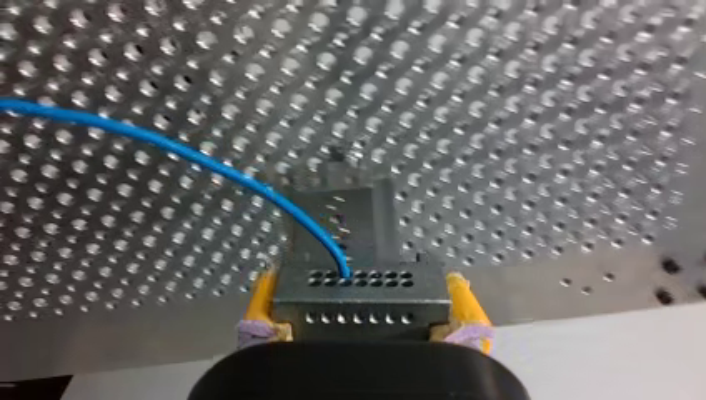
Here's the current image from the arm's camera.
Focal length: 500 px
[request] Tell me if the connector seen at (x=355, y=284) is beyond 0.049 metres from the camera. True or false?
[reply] True
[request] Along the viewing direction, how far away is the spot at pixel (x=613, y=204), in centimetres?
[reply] 32.2
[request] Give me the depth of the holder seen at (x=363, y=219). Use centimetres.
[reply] 18.0
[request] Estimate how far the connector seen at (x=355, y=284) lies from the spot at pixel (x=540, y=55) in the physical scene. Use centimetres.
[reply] 20.7
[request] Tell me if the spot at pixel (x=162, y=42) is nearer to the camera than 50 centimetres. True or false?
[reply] True
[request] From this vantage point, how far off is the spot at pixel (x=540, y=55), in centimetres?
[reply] 27.0
